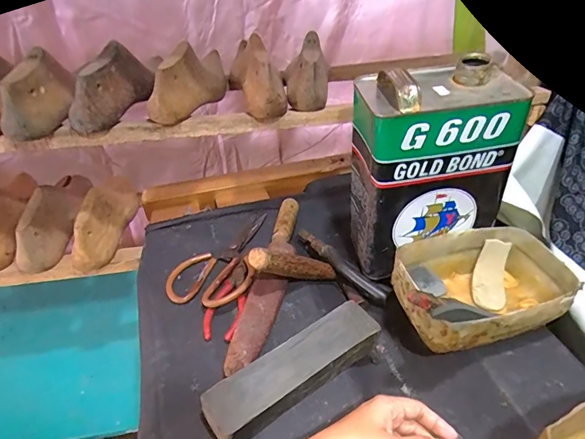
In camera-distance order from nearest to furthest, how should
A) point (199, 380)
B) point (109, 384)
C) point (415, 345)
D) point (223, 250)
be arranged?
point (199, 380)
point (415, 345)
point (223, 250)
point (109, 384)

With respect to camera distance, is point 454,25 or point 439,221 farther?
point 454,25

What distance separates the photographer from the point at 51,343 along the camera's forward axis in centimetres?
78.3

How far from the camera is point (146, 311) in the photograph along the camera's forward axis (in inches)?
20.03

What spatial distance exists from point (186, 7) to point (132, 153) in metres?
0.341

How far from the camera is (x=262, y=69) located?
0.482 metres

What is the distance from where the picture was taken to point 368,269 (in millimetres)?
552

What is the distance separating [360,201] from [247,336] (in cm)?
21.5

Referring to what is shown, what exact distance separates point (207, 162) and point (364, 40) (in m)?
0.477

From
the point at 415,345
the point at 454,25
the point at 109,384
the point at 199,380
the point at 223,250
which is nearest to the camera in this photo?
the point at 199,380

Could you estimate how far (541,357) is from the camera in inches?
17.50

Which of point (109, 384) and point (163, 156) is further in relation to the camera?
point (163, 156)

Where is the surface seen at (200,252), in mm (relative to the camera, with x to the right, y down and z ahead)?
(-131, 47, 587)

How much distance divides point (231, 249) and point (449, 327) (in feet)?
0.999

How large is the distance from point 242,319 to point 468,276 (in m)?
0.293

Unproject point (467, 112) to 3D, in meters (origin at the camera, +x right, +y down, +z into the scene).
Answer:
(0.172, -0.105, 0.405)

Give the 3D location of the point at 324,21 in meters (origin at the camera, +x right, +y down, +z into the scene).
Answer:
(0.073, -0.457, 0.950)

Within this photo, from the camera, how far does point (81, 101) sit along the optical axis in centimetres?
44.9

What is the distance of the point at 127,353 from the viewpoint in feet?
2.460

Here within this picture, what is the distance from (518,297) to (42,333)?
81.6cm

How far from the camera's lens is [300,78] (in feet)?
1.697

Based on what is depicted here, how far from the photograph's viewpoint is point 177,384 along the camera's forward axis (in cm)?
43.4

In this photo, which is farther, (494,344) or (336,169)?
(336,169)
